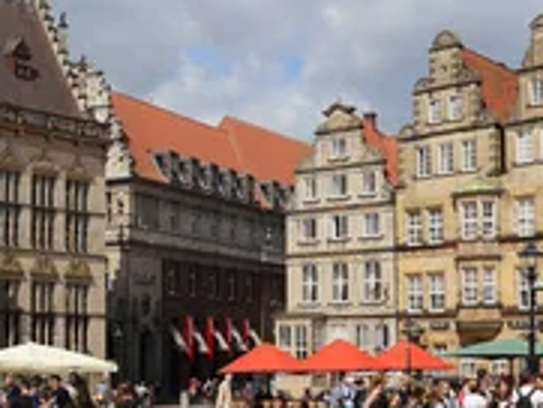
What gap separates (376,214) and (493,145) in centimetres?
668

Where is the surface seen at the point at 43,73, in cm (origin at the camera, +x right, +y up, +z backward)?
(-959, 549, -6664)

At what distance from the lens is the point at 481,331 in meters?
60.4

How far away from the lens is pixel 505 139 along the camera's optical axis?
6073 centimetres

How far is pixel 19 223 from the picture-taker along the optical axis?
6255 centimetres

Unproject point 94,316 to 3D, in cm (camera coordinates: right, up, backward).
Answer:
(-732, -465, -6552)

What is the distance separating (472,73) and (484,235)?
6.27 meters

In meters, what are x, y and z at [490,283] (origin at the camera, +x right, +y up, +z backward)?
(8.39, -3.05, -60.45)

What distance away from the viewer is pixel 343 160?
217ft

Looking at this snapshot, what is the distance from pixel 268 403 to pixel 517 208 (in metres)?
13.0

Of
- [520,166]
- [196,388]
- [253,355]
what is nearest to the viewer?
[253,355]

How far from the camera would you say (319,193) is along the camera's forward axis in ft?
220

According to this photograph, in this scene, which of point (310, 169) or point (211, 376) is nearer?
point (310, 169)

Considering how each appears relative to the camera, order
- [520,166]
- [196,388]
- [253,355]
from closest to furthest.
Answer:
[253,355] → [520,166] → [196,388]

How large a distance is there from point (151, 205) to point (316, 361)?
31925mm

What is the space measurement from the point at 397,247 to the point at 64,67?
16295 mm

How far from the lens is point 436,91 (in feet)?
204

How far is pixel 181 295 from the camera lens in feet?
249

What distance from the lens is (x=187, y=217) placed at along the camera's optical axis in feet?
253

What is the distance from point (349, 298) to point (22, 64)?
16635 millimetres

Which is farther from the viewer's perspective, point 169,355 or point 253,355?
point 169,355

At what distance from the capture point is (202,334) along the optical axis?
251ft
